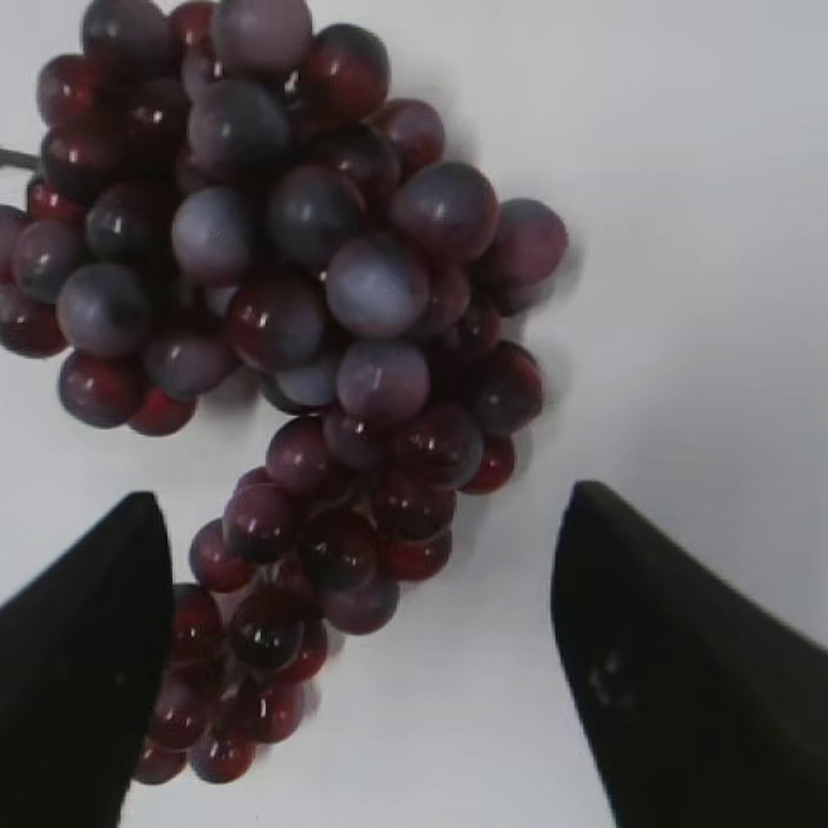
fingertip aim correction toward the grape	1 centimeter to the left; 2 centimeters up
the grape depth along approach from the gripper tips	4 centimeters
